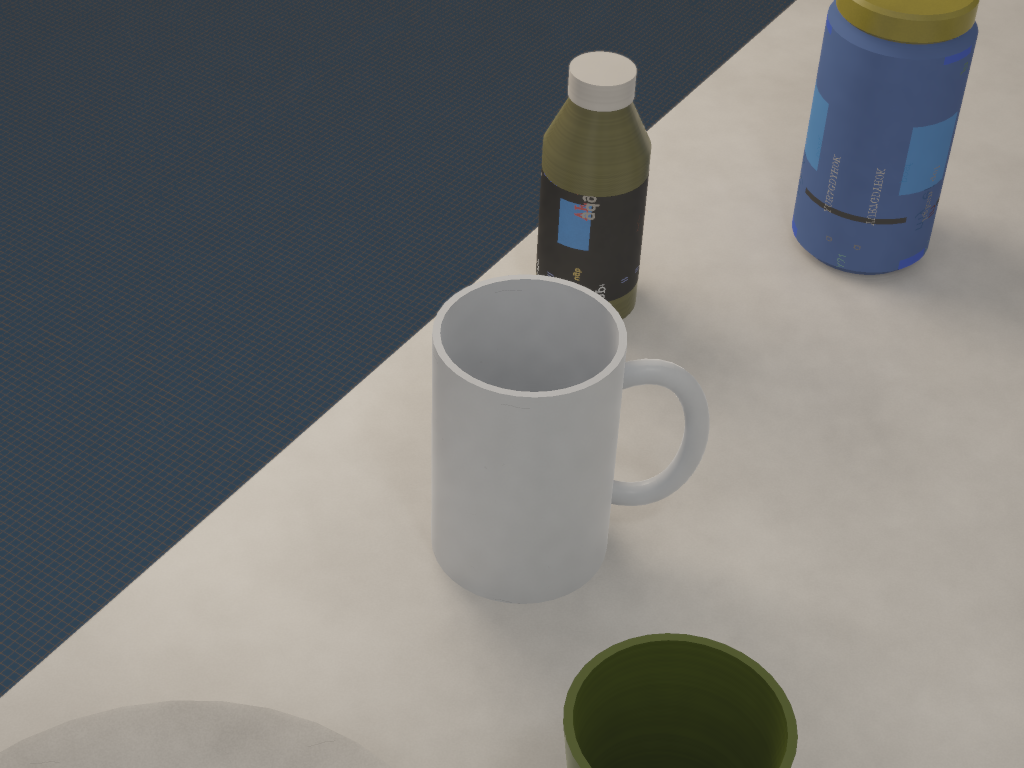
### What is the true 3D distance from the bottle @ x=595, y=182 to the mug @ x=537, y=448? Measure in mm. Roughly is fine. Digits only.
181

### How far back from the lens is the mug @ x=537, y=448? Measure in mm. Roughly is fine. Digits only.
643

### What's the length of the vector from the point at x=569, y=265 to the point at x=472, y=602? Measure in mm. Roughly is fine. Digits only.
189

### What distance separates the bottle @ x=595, y=182 from the camera? Measure in mm. Roughly is fine. Digits only.
780

### Give me the depth of the point at x=167, y=28. Measure in mm. Roughly is fine. Digits only.
2826

### Which of the two, the point at x=382, y=422 or the point at x=443, y=360, is further from the camera?
point at x=382, y=422

